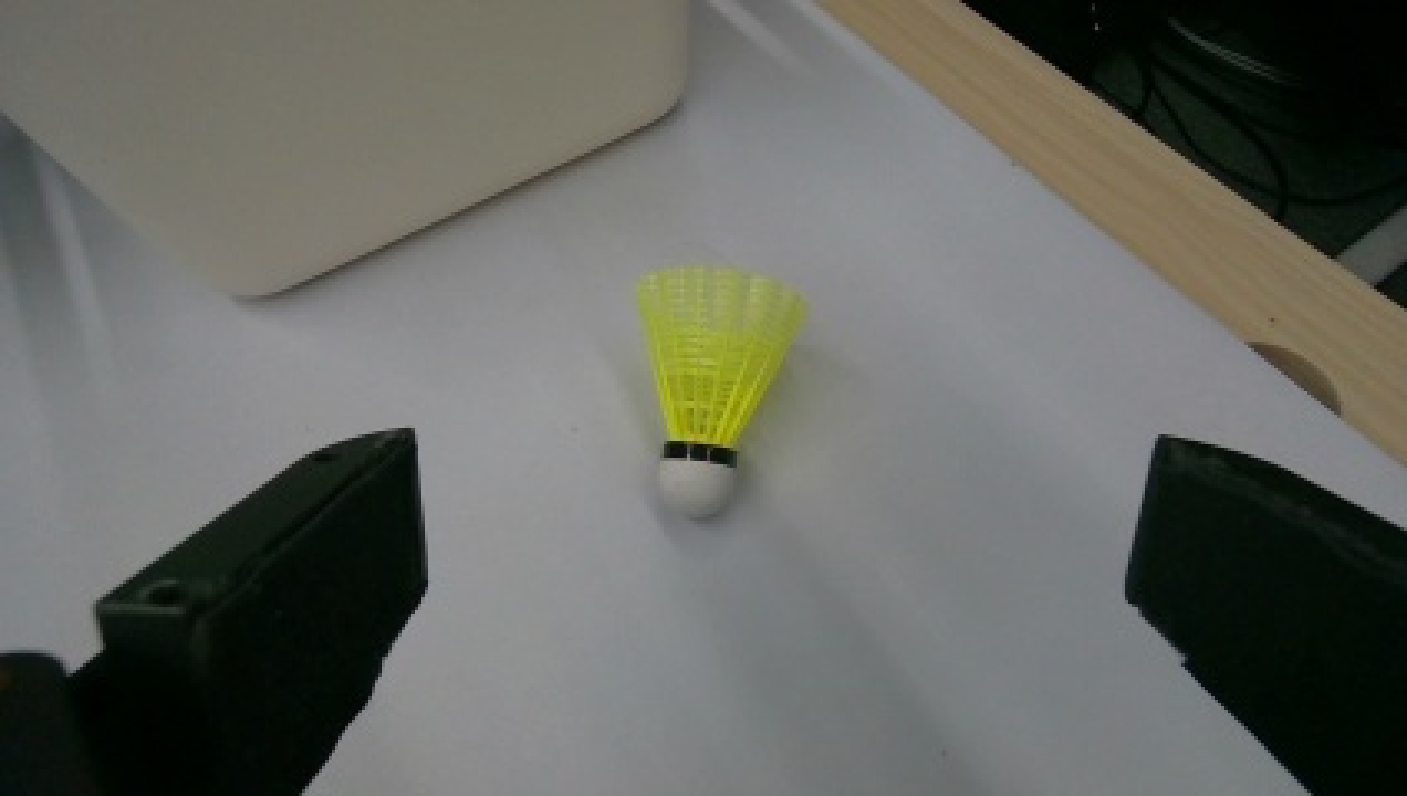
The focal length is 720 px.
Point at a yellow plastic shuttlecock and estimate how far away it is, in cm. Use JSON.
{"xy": [721, 313], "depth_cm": 24.2}
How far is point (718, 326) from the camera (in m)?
0.24
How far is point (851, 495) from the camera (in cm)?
26.1
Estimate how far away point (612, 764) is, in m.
0.22
